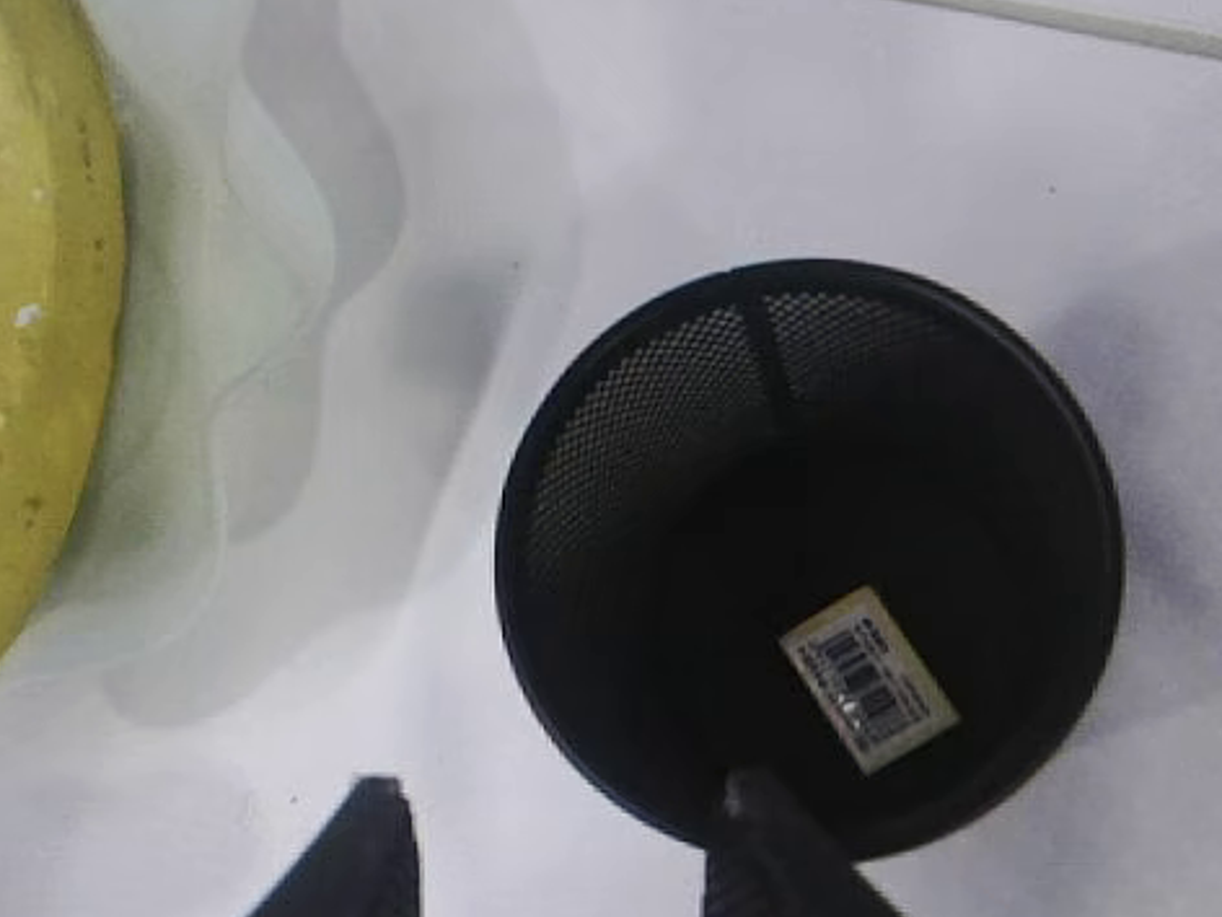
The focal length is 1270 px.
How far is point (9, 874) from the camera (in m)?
0.31
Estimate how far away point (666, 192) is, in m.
0.29
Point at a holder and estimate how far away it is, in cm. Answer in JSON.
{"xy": [638, 439], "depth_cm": 21.3}
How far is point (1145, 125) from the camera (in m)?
0.27
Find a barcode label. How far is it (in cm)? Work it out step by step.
Position in the image: (868, 679)
Edges: (822, 612), (914, 750)
Size in the image = √((914 − 822)² + (750 − 612)²) = 166 px
True size ≈ 3.3 cm
Depth = focal length × true size ÷ size in the image = 1270 × 3.3 ÷ 166 = 25.2 cm
